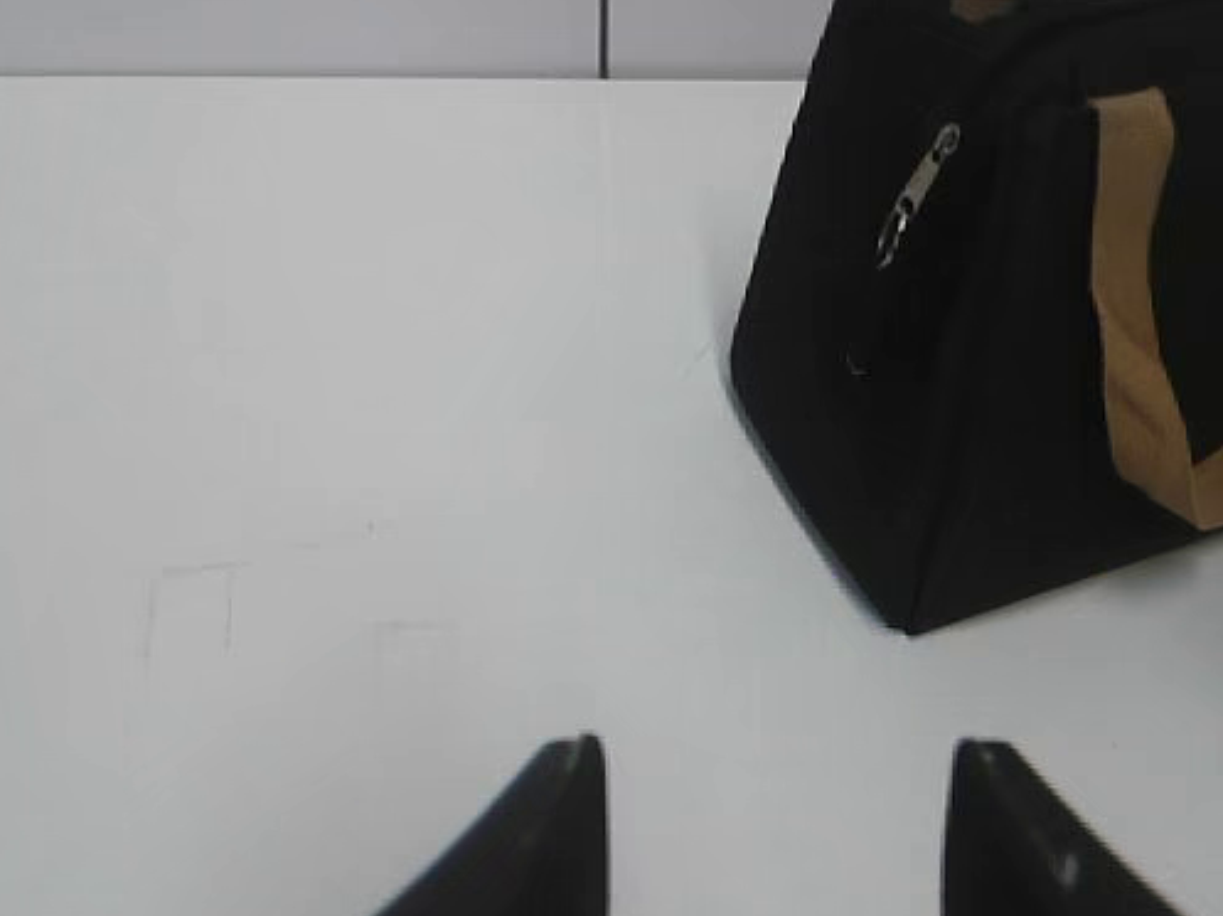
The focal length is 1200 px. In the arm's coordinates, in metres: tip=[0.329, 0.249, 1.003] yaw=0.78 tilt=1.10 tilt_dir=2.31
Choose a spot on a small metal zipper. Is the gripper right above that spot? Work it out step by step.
Small metal zipper: at (919, 195)
Going straight down, the gripper lands: below the image
Error right in the image: about 0.048 m
Error up in the image: about 0.242 m
Image right, in the arm's axes = (cos(yaw), sin(yaw)) = (cos(0.78), sin(0.78)) = (0.711, 0.703)
Image up, in the arm's axes = (-sin(yaw), cos(yaw)) = (-0.703, 0.711)
Move = error right * image right + error up * image up = 0.048 * (0.711, 0.703) + 0.242 * (-0.703, 0.711) = (-0.136, 0.206) m
New position = tip + move = (0.329, 0.249) + (-0.136, 0.206) = (0.193, 0.455) m
Distance to move = sqrt((-0.136)^2 + 0.206^2) = 0.247 m
Lined up (within 0.02 m)? 0.247 >= 0.02, so no
